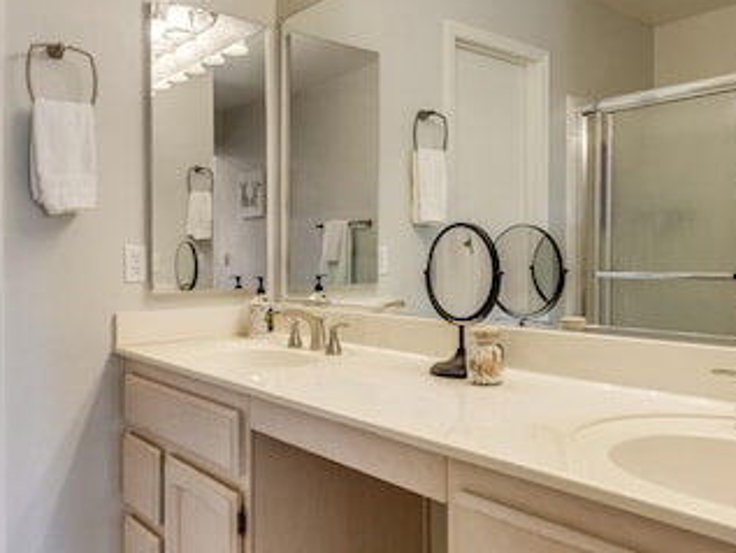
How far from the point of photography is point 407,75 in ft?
6.20

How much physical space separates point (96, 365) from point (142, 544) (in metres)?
0.53

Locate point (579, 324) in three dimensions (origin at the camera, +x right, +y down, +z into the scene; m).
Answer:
(0.47, 0.10, 1.45)

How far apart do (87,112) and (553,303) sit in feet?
4.54

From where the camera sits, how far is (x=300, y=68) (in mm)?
2264

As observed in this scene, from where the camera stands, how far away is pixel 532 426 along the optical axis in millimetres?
1052

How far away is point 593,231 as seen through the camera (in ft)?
4.70

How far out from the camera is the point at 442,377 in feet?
4.88

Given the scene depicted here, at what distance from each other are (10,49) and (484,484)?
1713 mm

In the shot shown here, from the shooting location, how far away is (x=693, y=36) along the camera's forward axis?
125 centimetres

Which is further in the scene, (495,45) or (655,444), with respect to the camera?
(495,45)

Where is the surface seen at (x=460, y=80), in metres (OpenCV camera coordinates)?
(0.25, -0.53, 1.74)

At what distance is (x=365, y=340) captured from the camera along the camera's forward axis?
6.59 ft

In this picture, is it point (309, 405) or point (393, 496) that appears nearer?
point (309, 405)

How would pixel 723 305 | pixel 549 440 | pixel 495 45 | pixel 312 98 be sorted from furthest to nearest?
pixel 312 98 > pixel 495 45 > pixel 723 305 > pixel 549 440

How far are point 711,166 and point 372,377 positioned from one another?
84 cm

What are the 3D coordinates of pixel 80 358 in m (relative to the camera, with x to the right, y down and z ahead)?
(-0.84, 0.24, 2.00)

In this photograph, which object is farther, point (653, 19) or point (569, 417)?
point (653, 19)

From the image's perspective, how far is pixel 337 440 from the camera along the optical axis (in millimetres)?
1227

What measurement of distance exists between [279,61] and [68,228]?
94 cm

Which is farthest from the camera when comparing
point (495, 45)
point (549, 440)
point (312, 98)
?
point (312, 98)

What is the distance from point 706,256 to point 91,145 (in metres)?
1.61

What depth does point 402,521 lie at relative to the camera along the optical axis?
174 centimetres
